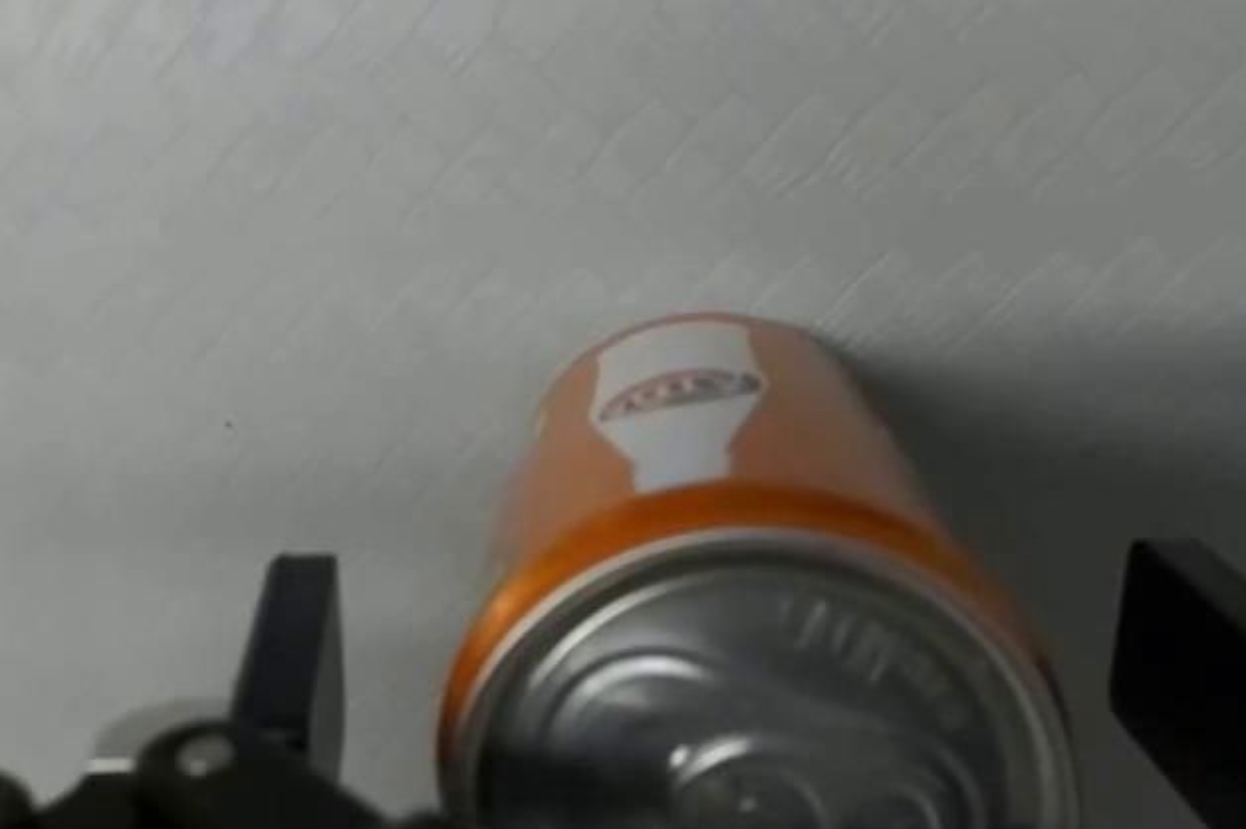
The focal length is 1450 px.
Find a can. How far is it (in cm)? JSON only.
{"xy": [756, 738], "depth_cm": 12.4}
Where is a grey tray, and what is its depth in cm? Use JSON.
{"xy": [1153, 88], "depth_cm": 20.3}
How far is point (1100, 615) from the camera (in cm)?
22.2
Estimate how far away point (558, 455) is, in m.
0.164
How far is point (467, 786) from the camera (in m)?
0.130
